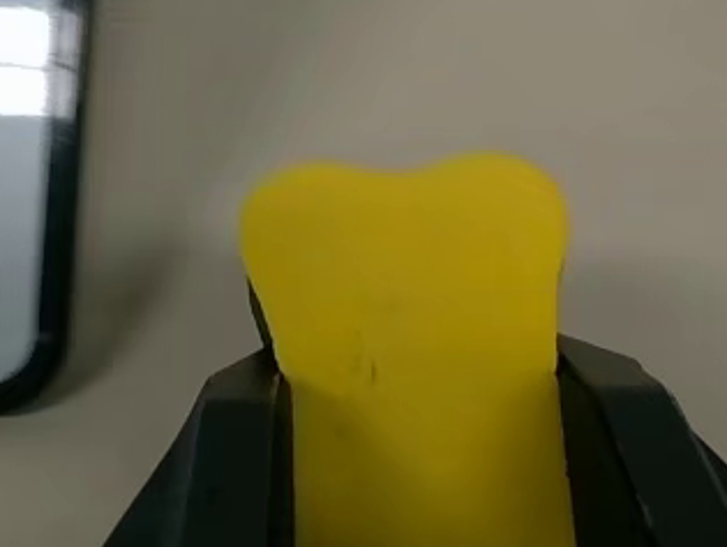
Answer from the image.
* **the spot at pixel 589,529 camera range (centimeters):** 8
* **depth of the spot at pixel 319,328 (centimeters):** 9
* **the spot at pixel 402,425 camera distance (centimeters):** 9
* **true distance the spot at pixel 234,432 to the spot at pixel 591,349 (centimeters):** 4
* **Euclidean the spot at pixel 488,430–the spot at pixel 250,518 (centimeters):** 3
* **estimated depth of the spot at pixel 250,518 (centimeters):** 7
